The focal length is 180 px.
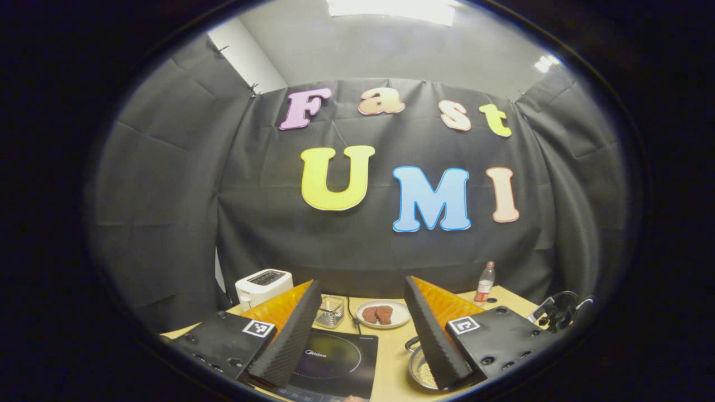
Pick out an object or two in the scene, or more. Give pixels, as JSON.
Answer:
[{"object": "cooktop", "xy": [335, 359]}, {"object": "pot", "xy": [419, 368]}]

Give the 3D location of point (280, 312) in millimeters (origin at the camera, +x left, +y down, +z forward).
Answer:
(50, 80, 87)

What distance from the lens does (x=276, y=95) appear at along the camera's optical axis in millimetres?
970

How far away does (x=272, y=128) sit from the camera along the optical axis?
88.9 cm

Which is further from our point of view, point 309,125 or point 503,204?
point 309,125

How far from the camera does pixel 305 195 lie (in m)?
0.797

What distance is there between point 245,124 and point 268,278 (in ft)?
3.477

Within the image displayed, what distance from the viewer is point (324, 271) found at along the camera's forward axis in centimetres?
73.8

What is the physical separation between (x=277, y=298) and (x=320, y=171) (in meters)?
0.757

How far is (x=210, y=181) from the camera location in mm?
729

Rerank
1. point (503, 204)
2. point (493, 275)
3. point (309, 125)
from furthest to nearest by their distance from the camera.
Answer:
point (309, 125), point (503, 204), point (493, 275)

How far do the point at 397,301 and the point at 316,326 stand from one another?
331 mm

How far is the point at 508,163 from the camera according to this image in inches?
29.38

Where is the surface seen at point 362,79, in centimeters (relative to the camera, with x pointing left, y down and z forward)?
(-2.8, -95.0, 93.7)

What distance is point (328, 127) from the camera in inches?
33.75

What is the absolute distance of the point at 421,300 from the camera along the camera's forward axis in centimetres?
10.3

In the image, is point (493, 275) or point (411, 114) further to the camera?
point (411, 114)

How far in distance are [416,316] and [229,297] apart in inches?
45.70
